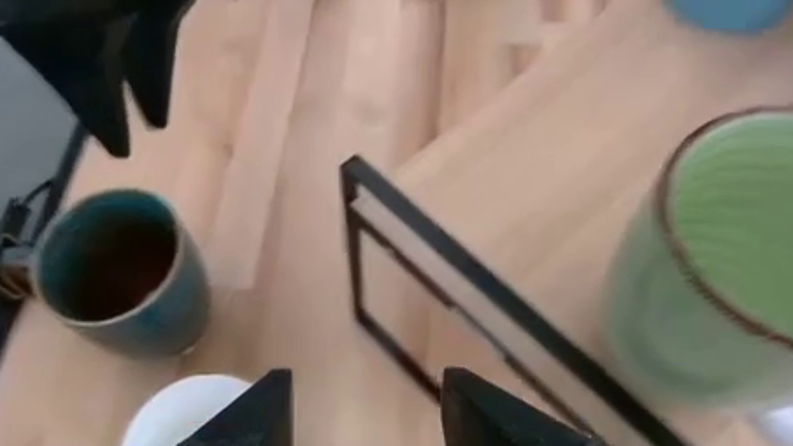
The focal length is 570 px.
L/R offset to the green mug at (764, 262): 6.3 inches right
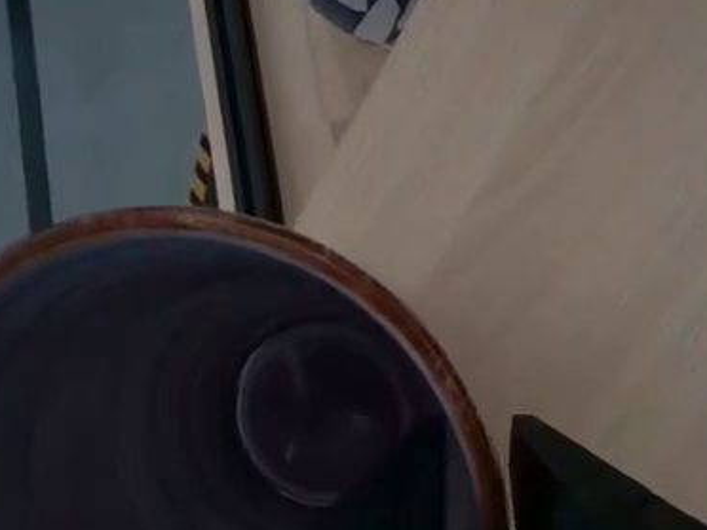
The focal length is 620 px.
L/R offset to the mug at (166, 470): 2.9 inches left
